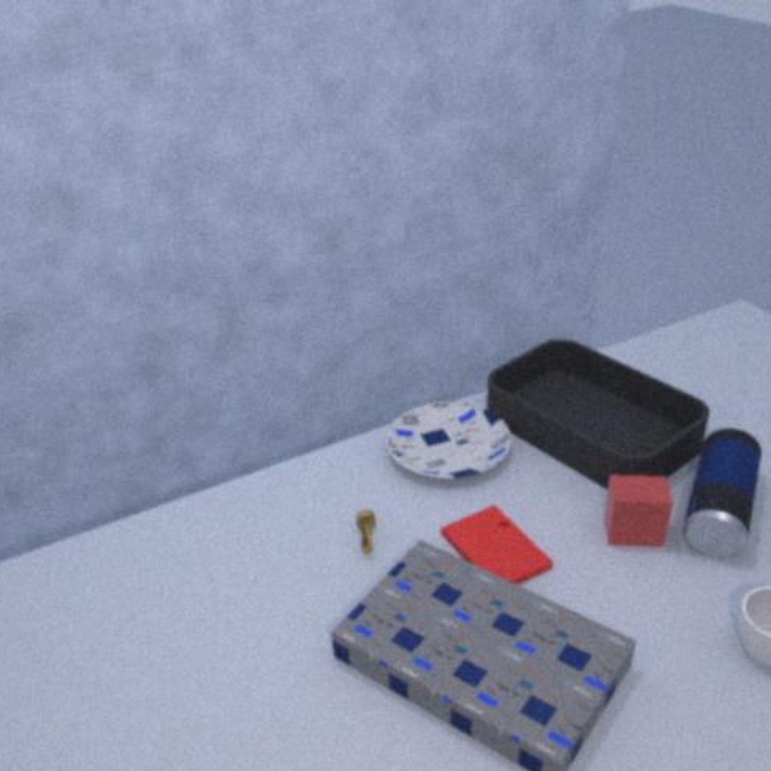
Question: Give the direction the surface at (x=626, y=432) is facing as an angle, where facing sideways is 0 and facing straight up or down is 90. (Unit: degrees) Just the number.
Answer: 90

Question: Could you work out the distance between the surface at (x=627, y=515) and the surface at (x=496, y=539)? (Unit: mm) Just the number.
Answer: 117

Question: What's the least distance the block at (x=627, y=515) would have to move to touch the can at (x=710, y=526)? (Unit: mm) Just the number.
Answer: 13

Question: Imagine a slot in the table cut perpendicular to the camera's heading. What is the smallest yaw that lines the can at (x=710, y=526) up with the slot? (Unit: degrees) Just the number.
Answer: 66

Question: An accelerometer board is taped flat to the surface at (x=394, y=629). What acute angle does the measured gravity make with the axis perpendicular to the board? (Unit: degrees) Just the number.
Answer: 0

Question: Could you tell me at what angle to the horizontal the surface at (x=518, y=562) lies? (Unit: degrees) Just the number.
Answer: 0

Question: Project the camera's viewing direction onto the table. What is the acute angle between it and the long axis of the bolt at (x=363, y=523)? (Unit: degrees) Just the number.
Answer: 1

